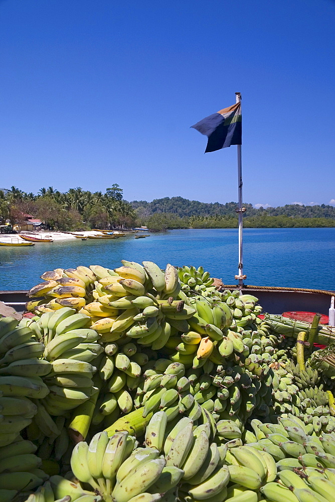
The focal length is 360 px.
How far should the jaws open to grab the yellow ripening banana at (67, 291) (metres)? Number only.
=> 0.04
Teleop here, how wide is the banana stem at (84, 415) so I can set the jaws (metres)? Number only.
=> 0.06
Hey, how wide's the flag at (222, 128) (metres)? Number only.
=> 0.56
So how long's the metal flagpole at (239, 213) (metres)? Number only.
=> 2.07
how far away is the metal flagpole at (239, 213) from the camera in this shot
Report lengths in metres. Number only.
=> 3.84
How long would a straight line from the banana stem at (84, 415) to the yellow ripening banana at (67, 291) be (metres)? Number only.
=> 0.44
checking depth order, the yellow ripening banana at (67, 291) or the banana stem at (84, 415) nearer the camera?
=> banana stem
